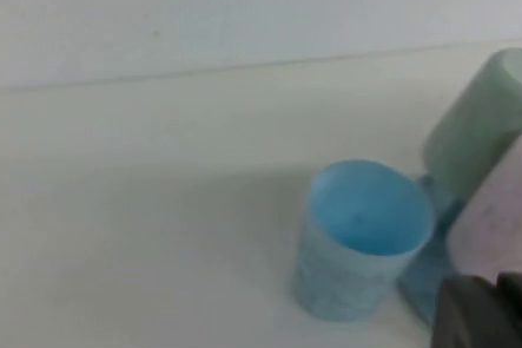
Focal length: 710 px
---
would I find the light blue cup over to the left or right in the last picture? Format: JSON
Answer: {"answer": "right"}
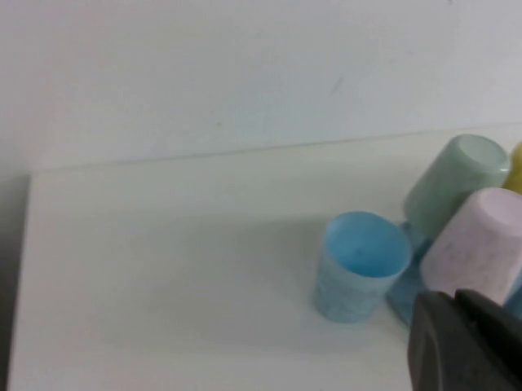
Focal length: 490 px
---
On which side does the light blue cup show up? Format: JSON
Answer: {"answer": "right"}
